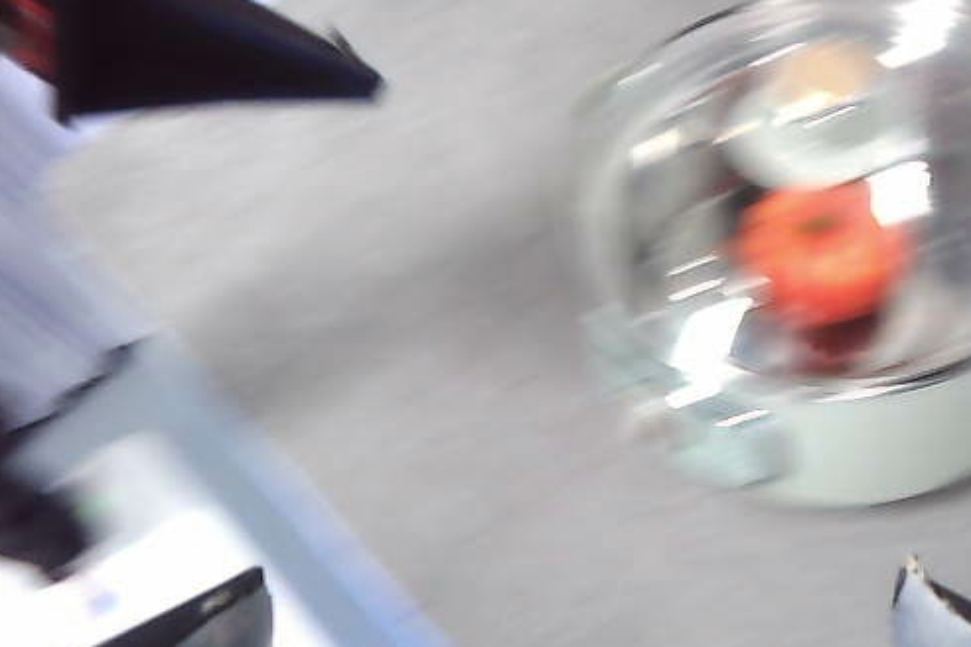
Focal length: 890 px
**Question:** How far would my fingertips travel in a straight line to get to the orange pumpkin?
**Answer:** 34.2cm

